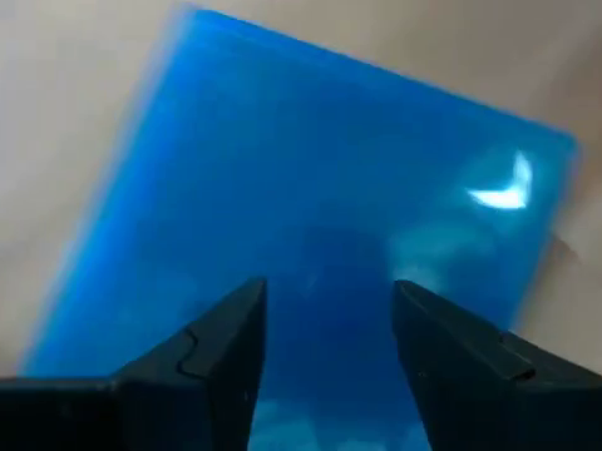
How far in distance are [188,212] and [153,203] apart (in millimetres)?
13

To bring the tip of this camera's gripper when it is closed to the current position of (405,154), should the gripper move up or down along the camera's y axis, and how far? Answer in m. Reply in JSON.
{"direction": "up", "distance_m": 0.044}

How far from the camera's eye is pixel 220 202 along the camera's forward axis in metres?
0.137

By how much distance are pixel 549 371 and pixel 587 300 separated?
8.7cm

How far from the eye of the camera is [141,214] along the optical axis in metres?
0.138

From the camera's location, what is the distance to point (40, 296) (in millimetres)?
140

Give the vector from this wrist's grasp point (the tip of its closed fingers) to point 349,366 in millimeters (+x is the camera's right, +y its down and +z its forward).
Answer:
(5, 25, 20)

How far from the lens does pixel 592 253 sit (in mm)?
130

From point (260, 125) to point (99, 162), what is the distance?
0.059 meters

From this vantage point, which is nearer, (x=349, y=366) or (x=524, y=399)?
(x=524, y=399)

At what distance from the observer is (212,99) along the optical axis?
0.140 m

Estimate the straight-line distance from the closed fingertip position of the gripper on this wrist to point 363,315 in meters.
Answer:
0.025

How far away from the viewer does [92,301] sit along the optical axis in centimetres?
13.8

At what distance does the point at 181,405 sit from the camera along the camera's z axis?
1.74 inches

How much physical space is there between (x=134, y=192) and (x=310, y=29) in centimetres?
8.4

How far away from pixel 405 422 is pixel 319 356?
0.111 feet

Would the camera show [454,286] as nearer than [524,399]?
No

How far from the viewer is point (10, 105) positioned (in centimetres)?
14.8

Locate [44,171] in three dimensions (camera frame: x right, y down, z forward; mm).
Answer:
(-92, -20, 145)

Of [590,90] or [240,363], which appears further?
[590,90]

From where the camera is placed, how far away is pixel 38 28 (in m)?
0.151

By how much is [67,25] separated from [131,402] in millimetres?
164

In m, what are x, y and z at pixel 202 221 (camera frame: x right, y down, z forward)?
(-0.033, -0.001, 0.137)

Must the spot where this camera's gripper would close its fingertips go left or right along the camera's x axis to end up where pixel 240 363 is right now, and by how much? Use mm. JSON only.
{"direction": "left", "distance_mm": 21}

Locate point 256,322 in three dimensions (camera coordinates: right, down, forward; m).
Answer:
(-0.009, 0.021, 0.086)
